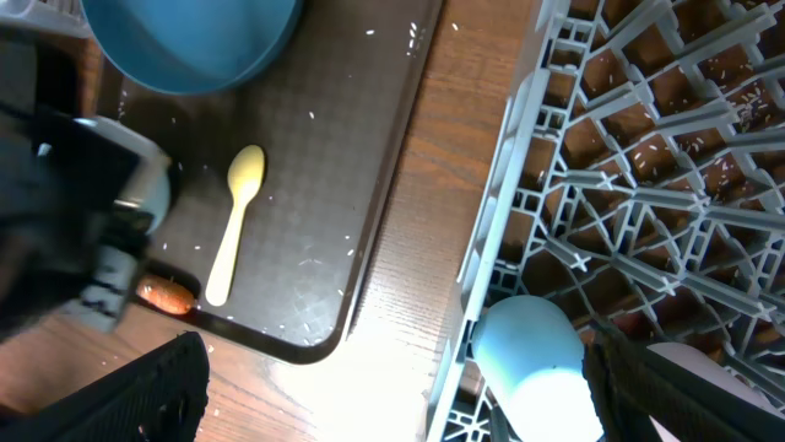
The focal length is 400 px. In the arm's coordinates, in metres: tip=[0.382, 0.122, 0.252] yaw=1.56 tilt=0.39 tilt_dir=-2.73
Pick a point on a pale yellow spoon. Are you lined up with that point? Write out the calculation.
Pale yellow spoon: pixel (247, 170)
Spot straight below the gripper: (439, 238)
Error right in the picture: about -0.177 m
Error up in the picture: about 0.059 m
Picture right, in the arm's axes = (cos(yaw), sin(yaw)) = (cos(1.56), sin(1.56)) = (0.011, 1.000)
Picture up, in the arm's axes = (-sin(yaw), cos(yaw)) = (-1.000, 0.011)
Move = error right * picture right + error up * picture up = -0.177 * (0.011, 1.000) + 0.059 * (-1.000, 0.011) = (-0.061, -0.176) m
New position = tip + move = (0.382, 0.122) + (-0.061, -0.176) = (0.321, -0.054) m
Distance to move = sqrt((-0.061)^2 + (-0.176)^2) = 0.186 m
Lined up (within 0.02 m)? 0.186 >= 0.02, so no
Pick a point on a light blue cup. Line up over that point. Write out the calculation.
Light blue cup: pixel (189, 47)
Spot straight below the gripper: (439, 238)
Error right in the picture: about -0.234 m
Error up in the picture: about 0.172 m
Picture right, in the arm's axes = (cos(yaw), sin(yaw)) = (cos(1.56), sin(1.56)) = (0.011, 1.000)
Picture up, in the arm's axes = (-sin(yaw), cos(yaw)) = (-1.000, 0.011)
Move = error right * picture right + error up * picture up = -0.234 * (0.011, 1.000) + 0.172 * (-1.000, 0.011) = (-0.175, -0.232) m
New position = tip + move = (0.382, 0.122) + (-0.175, -0.232) = (0.207, -0.110) m
Distance to move = sqrt((-0.175)^2 + (-0.232)^2) = 0.291 m
Already lined up (within 0.02 m)? 0.291 >= 0.02, so no
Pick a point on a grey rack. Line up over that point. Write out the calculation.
Grey rack: pixel (664, 235)
Spot straight below the gripper: (439, 238)
Error right in the picture: about 0.169 m
Error up in the picture: about 0.010 m
Picture right, in the arm's axes = (cos(yaw), sin(yaw)) = (cos(1.56), sin(1.56)) = (0.011, 1.000)
Picture up, in the arm's axes = (-sin(yaw), cos(yaw)) = (-1.000, 0.011)
Move = error right * picture right + error up * picture up = 0.169 * (0.011, 1.000) + 0.010 * (-1.000, 0.011) = (-0.008, 0.169) m
New position = tip + move = (0.382, 0.122) + (-0.008, 0.169) = (0.374, 0.291) m
Distance to move = sqrt((-0.008)^2 + 0.169^2) = 0.169 m
Already lined up (within 0.02 m)? 0.169 >= 0.02, so no
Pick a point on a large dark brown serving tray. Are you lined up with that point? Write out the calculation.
Large dark brown serving tray: pixel (323, 109)
Spot straight below the gripper: (439, 238)
Error right in the picture: about -0.105 m
Error up in the picture: about 0.113 m
Picture right, in the arm's axes = (cos(yaw), sin(yaw)) = (cos(1.56), sin(1.56)) = (0.011, 1.000)
Picture up, in the arm's axes = (-sin(yaw), cos(yaw)) = (-1.000, 0.011)
Move = error right * picture right + error up * picture up = -0.105 * (0.011, 1.000) + 0.113 * (-1.000, 0.011) = (-0.114, -0.104) m
New position = tip + move = (0.382, 0.122) + (-0.114, -0.104) = (0.268, 0.018) m
Distance to move = sqrt((-0.114)^2 + (-0.104)^2) = 0.154 m
Lined up (within 0.02 m)? 0.154 >= 0.02, so no
